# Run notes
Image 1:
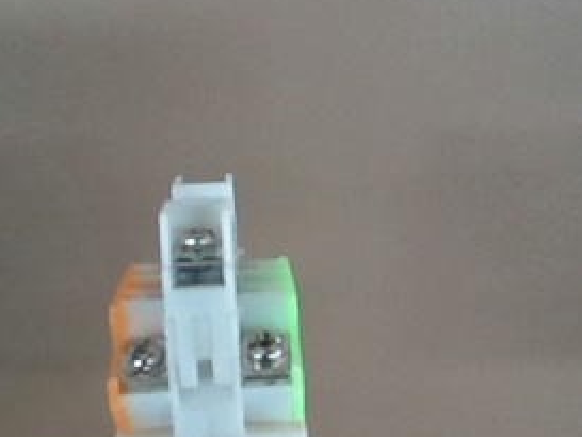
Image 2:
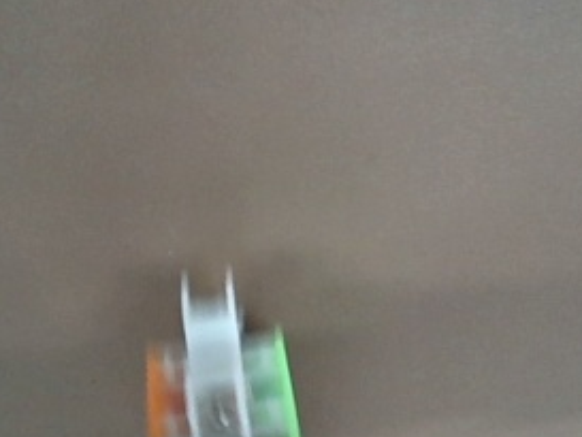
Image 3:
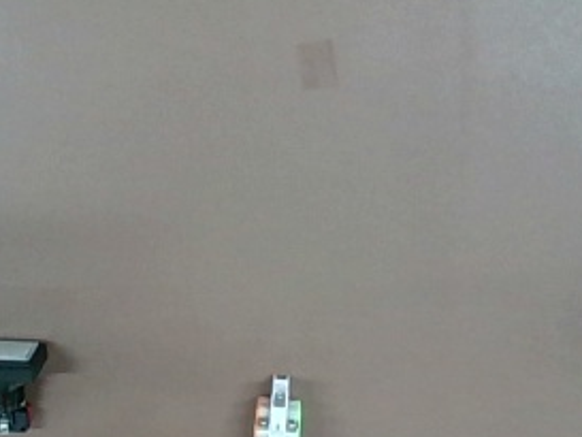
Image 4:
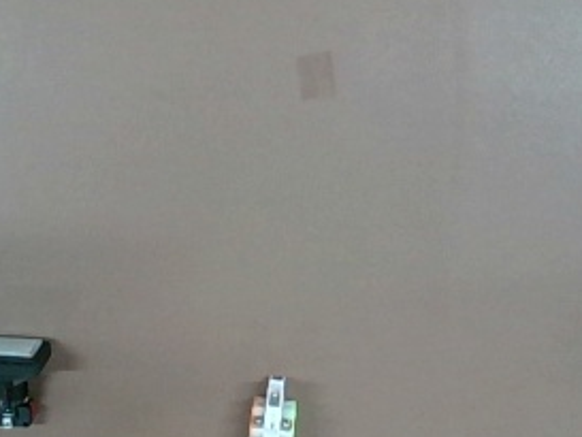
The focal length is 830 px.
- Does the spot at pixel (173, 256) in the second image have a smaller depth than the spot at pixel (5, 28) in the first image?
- yep
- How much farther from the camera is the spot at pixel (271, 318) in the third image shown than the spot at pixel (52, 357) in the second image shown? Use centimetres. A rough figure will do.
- 36 cm
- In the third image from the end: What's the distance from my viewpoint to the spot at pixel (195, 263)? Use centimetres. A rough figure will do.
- 19 cm
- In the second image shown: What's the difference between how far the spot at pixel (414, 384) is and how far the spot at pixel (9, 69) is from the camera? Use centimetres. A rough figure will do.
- 4 cm
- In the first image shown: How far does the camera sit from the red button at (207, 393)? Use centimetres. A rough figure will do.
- 13 cm
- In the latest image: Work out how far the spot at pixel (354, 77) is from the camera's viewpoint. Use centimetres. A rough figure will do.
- 55 cm
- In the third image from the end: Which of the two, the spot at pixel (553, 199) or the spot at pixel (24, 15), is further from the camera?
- the spot at pixel (553, 199)
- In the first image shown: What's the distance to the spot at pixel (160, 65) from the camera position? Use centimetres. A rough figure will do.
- 27 cm
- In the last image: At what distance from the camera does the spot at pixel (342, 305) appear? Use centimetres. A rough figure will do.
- 57 cm
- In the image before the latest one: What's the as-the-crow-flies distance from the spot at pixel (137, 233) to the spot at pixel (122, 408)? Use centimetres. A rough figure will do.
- 12 cm
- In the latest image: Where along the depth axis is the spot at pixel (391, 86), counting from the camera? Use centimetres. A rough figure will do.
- 55 cm
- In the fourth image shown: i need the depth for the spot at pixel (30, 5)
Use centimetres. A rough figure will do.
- 55 cm
